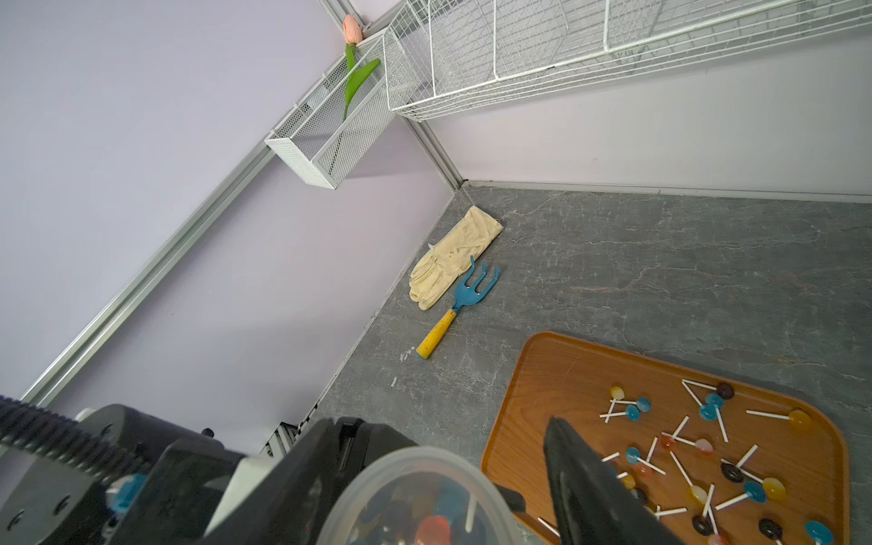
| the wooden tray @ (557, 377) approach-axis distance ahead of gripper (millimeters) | 256 |
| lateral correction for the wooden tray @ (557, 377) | right |
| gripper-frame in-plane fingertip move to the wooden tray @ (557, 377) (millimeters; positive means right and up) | (164, -234) |
